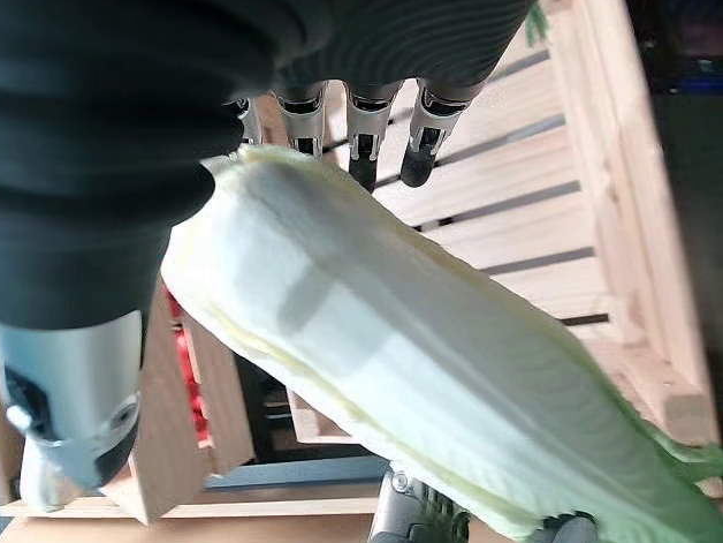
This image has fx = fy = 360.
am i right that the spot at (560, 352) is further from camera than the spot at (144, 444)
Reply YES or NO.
NO
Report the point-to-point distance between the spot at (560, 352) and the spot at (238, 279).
10.3 cm
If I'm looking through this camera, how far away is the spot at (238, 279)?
9.7 cm
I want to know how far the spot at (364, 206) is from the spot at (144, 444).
34.0 cm
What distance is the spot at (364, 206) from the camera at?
10.5 cm
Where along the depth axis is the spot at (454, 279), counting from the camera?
10.8 cm
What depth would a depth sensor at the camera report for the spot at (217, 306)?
9.9 cm
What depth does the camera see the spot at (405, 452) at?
11.5 cm
